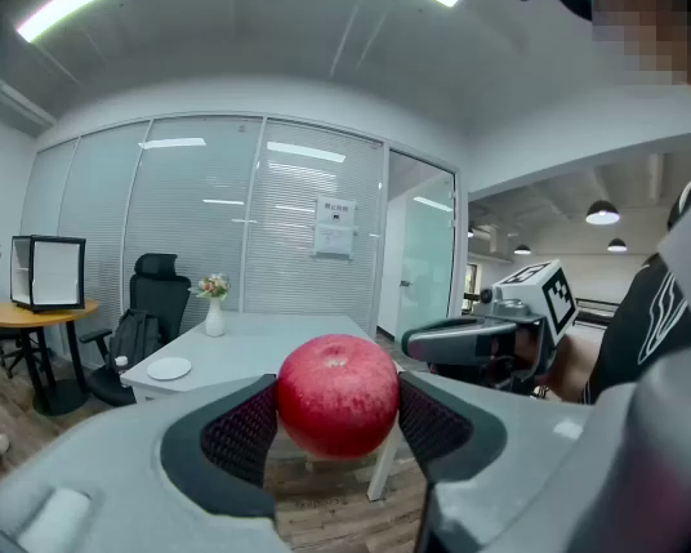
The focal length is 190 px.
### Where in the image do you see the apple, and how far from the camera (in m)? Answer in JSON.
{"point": [337, 392], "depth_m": 0.08}

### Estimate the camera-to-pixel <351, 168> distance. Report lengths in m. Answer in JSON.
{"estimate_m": 1.61}

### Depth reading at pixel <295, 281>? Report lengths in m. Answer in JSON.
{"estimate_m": 1.51}

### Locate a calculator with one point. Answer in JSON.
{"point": null}

